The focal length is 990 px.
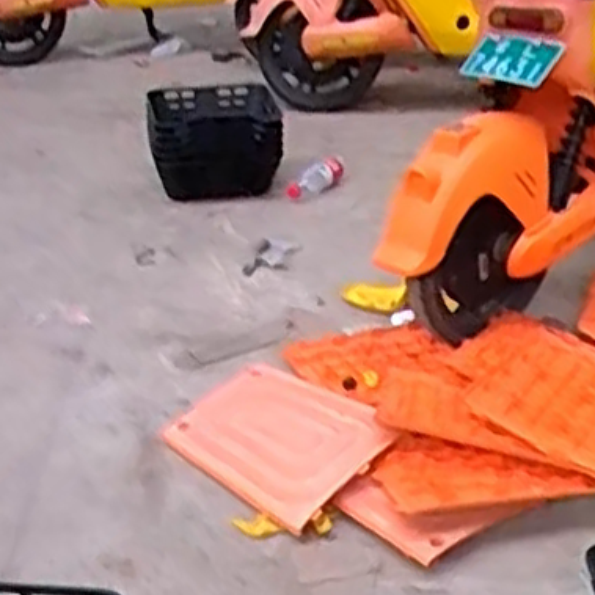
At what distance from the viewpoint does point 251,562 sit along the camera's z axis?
52.65 inches

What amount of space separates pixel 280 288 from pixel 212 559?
88.8 cm

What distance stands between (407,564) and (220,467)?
336 millimetres

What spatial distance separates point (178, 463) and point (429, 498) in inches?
15.88

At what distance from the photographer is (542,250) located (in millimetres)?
1825

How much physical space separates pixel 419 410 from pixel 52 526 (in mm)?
598

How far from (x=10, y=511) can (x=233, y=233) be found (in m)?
1.181

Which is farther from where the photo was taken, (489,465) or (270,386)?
(270,386)

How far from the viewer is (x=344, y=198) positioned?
8.925 ft

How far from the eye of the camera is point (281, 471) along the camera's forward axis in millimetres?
1469

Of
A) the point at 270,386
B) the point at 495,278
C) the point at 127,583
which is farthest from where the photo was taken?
the point at 495,278

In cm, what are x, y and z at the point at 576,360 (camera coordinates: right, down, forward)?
(47.4, 10.8, 170.8)

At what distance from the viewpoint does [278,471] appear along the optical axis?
146.9 cm

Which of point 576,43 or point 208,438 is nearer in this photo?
point 208,438

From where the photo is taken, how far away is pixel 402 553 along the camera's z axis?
1.334 meters

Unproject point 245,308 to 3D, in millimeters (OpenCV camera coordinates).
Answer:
(-110, 24, 2082)

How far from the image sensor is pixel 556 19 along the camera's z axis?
173.2 cm

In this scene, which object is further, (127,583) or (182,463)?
(182,463)

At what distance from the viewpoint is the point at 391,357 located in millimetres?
1832

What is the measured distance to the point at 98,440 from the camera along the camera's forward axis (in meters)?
1.547

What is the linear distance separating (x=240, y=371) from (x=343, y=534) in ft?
1.444

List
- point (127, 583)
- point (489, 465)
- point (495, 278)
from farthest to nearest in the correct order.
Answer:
point (495, 278), point (489, 465), point (127, 583)

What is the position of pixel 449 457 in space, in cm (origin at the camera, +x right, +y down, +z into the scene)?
(22.3, 23.5, 144.9)
